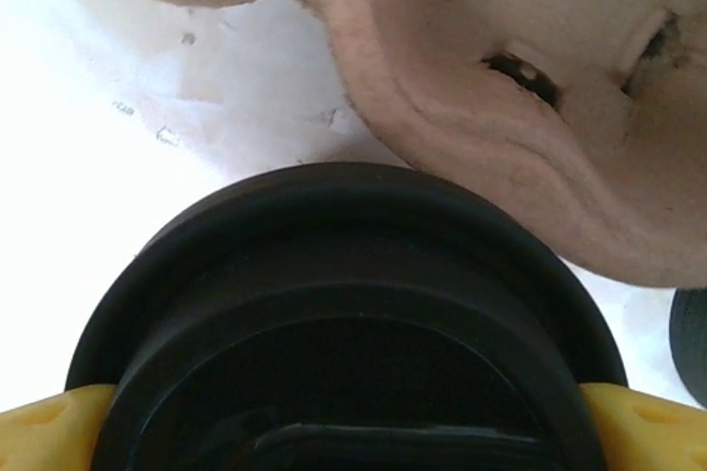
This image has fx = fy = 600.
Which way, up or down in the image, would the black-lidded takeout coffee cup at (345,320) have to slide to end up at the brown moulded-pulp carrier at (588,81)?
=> Up.
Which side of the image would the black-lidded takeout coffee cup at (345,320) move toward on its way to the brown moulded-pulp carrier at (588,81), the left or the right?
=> Right.
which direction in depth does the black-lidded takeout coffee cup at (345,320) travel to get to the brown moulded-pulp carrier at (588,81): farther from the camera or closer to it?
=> Farther.
